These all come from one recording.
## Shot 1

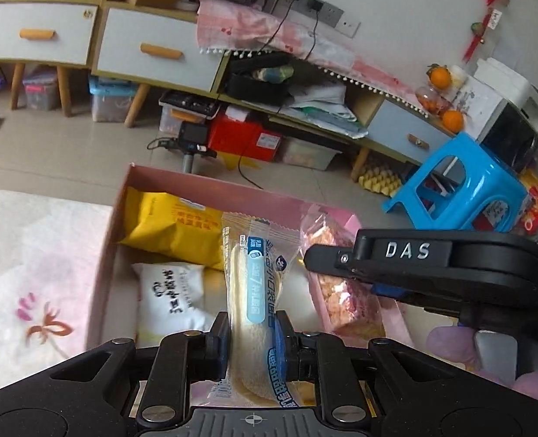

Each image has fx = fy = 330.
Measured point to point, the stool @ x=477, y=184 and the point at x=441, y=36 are 73.6 cm apart.
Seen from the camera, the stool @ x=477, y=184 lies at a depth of 88.7 cm.
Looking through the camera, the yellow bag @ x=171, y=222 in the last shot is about 24.9 cm away.
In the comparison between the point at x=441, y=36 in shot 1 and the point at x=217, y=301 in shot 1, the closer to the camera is the point at x=217, y=301 in shot 1.
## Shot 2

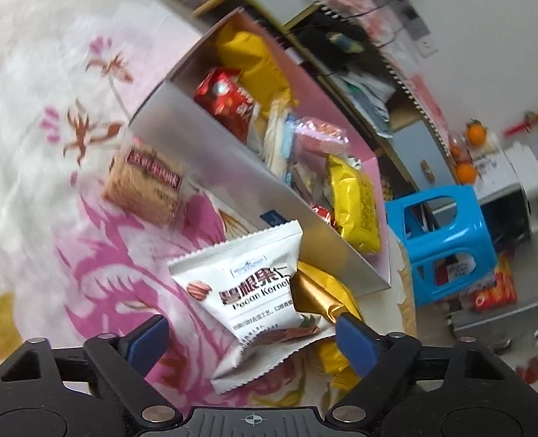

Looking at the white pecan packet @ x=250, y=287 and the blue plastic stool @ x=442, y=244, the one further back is the blue plastic stool.
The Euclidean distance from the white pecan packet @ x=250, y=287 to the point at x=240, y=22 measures 27.3 cm.
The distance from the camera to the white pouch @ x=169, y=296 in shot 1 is 21.9 cm.
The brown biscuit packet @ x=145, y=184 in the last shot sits 16.4 cm from the camera.
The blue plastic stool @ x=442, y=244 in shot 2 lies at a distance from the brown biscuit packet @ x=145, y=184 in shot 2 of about 106.3 cm.
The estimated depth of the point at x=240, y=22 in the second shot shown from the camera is 29.3 cm.
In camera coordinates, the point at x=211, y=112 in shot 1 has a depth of 98.0 cm.
